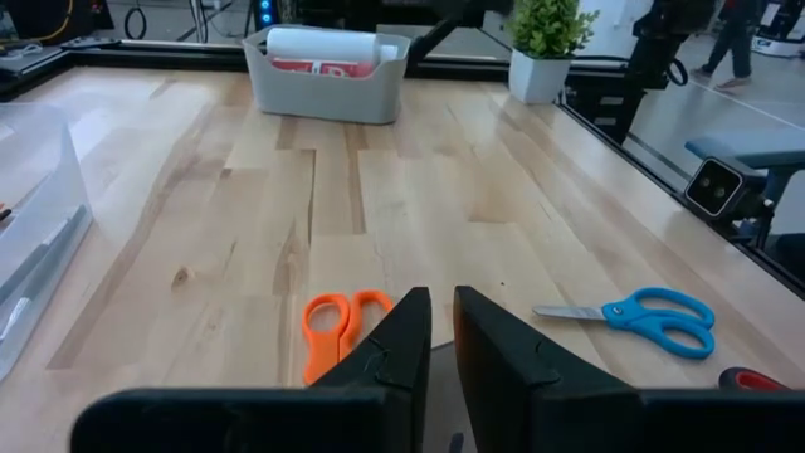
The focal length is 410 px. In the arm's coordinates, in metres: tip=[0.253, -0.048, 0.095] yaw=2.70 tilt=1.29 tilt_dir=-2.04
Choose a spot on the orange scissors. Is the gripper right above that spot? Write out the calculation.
Orange scissors: at (340, 330)
Going straight down, the gripper lands: below the image
Gap right in the image ~ -0.040 m
Gap up in the image ~ 0.081 m
Image right, in the arm's axes = (cos(yaw), sin(yaw)) = (cos(2.70), sin(2.70)) = (-0.904, 0.427)
Image up, in the arm's axes = (-sin(yaw), cos(yaw)) = (-0.427, -0.904)
Move = gap right * image right + gap up * image up = -0.040 * (-0.904, 0.427) + 0.081 * (-0.427, -0.904) = (0.002, -0.090) m
New position = tip + move = (0.253, -0.048) + (0.002, -0.090) = (0.255, -0.138) m
Distance to move = sqrt(0.002**2 + (-0.090)**2) = 0.090 m
Lined up (within 0.02 m)? 0.090 >= 0.02, so no
